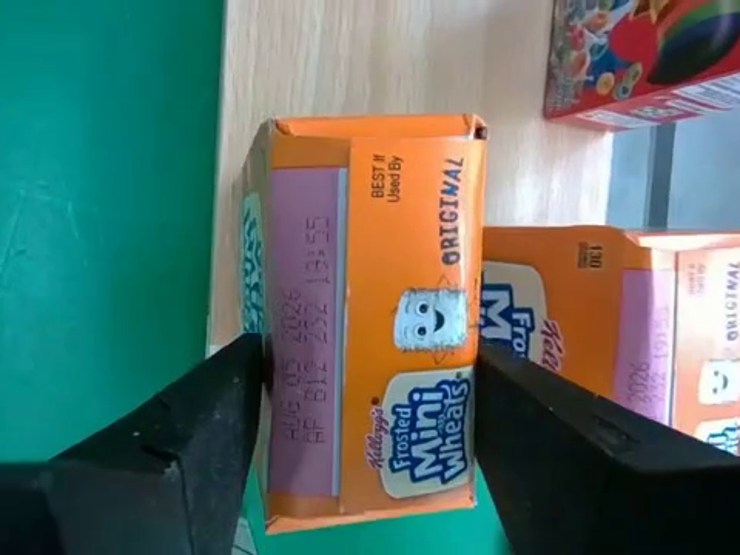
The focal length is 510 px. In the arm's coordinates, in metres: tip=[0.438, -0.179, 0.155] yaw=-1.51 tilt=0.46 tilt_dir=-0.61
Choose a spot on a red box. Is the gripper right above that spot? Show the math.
Red box: at (657, 60)
Going straight down, the gripper lands at: (373, 360)
Gap right in the image ≈ 0.128 m
Gap up in the image ≈ 0.096 m
Image right, in the arm's axes = (cos(yaw), sin(yaw)) = (cos(-1.51), sin(-1.51)) = (0.061, -0.998)
Image up, in the arm's axes = (-sin(yaw), cos(yaw)) = (0.998, 0.061)
Move = gap right · image right + gap up · image up = 0.128 · (0.061, -0.998) + 0.096 · (0.998, 0.061) = (0.104, -0.122) m
New position = tip + move = (0.438, -0.179) + (0.104, -0.122) = (0.542, -0.301) m
Length of the move = √(0.104² + (-0.122)²) = 0.160 m
Lined up (within 0.02 m)? 0.160 ≥ 0.02, so no
